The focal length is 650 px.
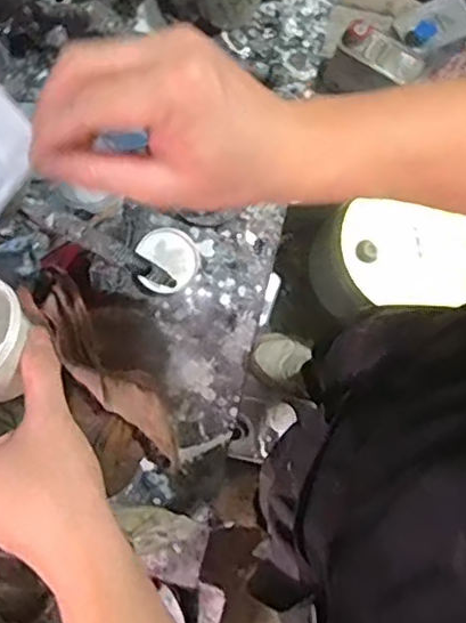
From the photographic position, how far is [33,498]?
349 millimetres

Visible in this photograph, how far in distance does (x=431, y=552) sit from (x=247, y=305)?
37.9 centimetres

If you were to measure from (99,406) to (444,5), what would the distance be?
3.411ft

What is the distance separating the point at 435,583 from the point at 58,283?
436 mm

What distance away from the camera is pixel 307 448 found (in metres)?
0.658

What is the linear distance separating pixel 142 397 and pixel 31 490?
12.94 inches

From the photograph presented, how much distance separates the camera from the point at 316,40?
28.88 inches

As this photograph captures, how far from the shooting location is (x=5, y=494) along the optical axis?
348mm

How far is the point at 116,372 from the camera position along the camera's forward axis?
0.673m

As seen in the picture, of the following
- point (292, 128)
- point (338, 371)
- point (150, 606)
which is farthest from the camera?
point (338, 371)

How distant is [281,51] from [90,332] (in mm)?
386

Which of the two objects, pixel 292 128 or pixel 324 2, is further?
pixel 324 2

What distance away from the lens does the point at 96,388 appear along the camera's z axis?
65.8 centimetres

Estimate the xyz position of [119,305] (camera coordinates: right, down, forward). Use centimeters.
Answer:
(-12.3, -0.8, 69.8)

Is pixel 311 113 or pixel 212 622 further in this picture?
pixel 212 622

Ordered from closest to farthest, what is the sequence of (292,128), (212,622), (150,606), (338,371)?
(292,128) < (150,606) < (338,371) < (212,622)

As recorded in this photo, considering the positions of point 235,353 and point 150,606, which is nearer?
point 150,606

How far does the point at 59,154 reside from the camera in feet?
0.925

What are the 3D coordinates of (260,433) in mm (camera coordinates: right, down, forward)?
(39, 185, 1083)

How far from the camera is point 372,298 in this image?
3.602 feet

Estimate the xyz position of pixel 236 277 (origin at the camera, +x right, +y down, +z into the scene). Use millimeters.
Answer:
(2, -38, 714)

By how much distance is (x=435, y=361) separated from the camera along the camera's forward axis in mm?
529

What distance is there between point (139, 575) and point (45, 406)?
0.100 m
